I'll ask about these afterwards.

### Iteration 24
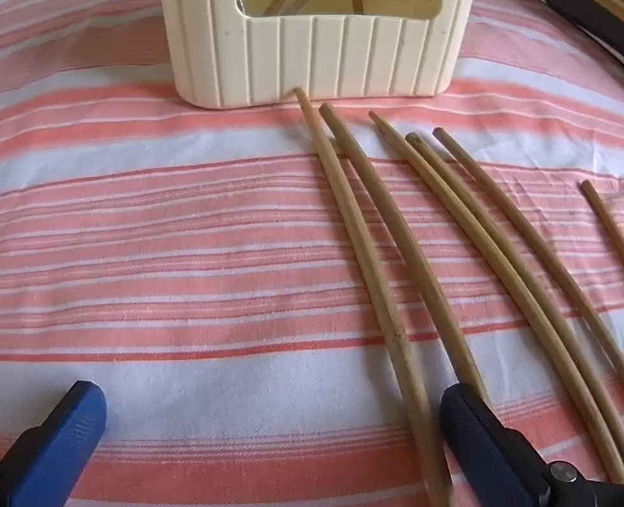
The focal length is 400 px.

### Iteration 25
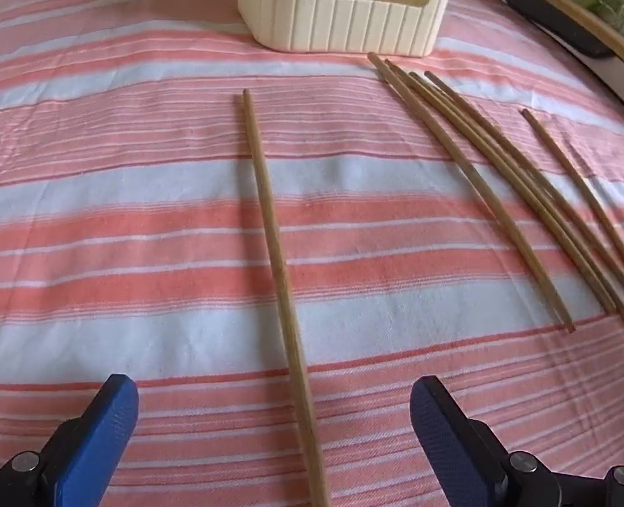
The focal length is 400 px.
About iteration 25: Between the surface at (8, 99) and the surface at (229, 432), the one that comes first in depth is the surface at (229, 432).
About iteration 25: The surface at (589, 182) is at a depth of 25.2 cm.
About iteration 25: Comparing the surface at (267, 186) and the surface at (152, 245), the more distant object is the surface at (267, 186).
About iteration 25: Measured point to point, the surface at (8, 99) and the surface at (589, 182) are 43.5 cm apart.
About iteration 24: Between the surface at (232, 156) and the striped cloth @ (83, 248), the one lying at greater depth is the surface at (232, 156).
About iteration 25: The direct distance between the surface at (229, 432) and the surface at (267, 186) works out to 11.1 cm.
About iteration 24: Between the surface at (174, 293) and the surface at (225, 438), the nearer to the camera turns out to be the surface at (225, 438).
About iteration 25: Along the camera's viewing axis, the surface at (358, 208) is 18.5 cm out.
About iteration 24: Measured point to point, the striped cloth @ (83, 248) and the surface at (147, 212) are 2.8 cm apart.
